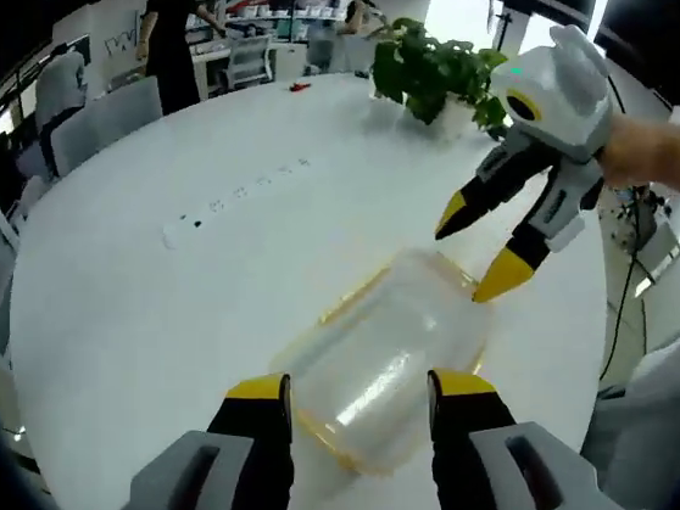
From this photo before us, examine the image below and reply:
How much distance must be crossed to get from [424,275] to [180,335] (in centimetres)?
28.3

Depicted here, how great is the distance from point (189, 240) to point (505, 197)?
1.180 feet

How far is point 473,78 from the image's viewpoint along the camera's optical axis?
0.411 m

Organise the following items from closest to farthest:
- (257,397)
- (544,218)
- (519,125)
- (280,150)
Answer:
(257,397) < (544,218) < (519,125) < (280,150)

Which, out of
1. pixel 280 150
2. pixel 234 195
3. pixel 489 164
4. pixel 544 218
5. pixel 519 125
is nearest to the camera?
pixel 544 218

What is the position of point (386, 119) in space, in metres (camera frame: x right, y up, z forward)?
(0.117, 0.354, 0.603)

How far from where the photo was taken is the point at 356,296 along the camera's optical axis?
0.892 feet

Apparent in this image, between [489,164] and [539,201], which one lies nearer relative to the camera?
[539,201]

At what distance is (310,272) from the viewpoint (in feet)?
0.942

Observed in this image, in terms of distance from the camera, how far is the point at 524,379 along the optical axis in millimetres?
211

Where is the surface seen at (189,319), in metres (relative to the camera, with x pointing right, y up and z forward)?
(-0.161, -0.068, 0.236)

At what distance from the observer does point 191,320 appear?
235mm

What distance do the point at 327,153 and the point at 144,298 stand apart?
0.382 meters

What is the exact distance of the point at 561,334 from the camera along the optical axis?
0.805 ft

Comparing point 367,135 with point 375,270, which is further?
point 367,135

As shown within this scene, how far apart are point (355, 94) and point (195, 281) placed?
770 millimetres

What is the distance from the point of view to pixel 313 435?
181 mm

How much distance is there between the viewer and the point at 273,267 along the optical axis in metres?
0.287

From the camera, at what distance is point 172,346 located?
21.4 centimetres

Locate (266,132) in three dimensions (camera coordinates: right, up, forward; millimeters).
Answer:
(-166, 268, 506)

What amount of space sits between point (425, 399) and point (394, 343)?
6.5cm

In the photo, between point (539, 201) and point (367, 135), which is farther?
point (367, 135)

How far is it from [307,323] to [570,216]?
241 mm
